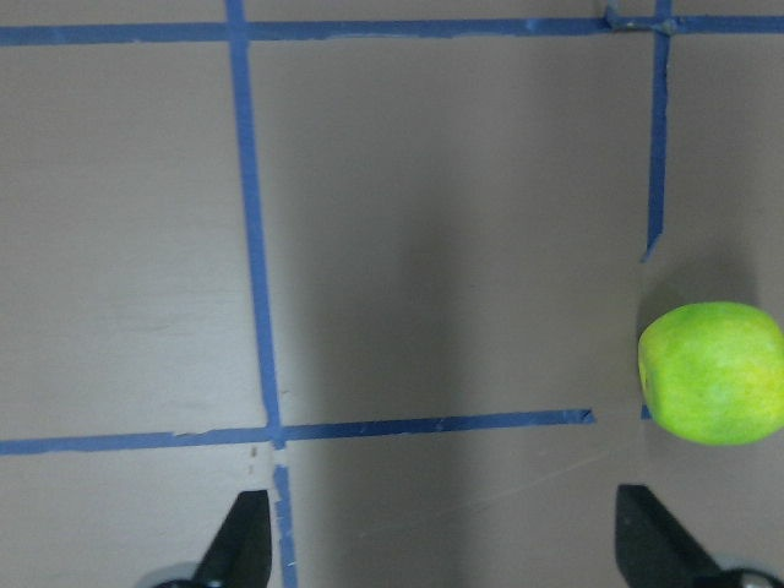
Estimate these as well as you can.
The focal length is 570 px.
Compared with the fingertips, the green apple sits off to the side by 16 centimetres right.
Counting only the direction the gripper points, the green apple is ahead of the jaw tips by 16 centimetres.
